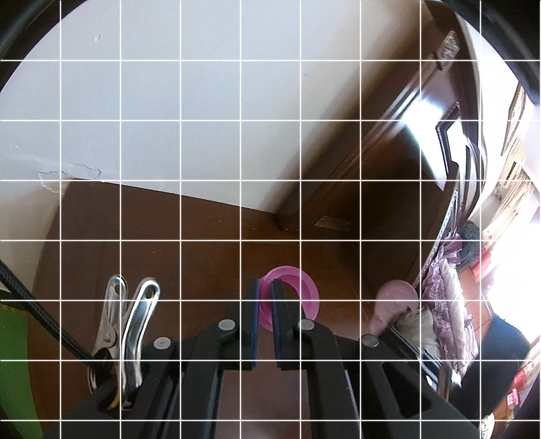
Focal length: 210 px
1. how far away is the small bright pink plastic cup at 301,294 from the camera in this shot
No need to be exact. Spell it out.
Fourteen centimetres.
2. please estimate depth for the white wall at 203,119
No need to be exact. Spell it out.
Eighteen centimetres.
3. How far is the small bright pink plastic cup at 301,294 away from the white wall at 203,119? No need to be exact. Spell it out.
Eighteen centimetres.
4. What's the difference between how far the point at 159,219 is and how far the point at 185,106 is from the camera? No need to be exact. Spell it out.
Three centimetres.
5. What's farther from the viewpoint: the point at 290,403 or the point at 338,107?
The point at 338,107.
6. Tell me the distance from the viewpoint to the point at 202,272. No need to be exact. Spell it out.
Eighteen centimetres.
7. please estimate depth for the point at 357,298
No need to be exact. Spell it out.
Thirty centimetres.
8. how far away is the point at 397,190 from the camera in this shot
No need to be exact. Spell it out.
Thirty-two centimetres.
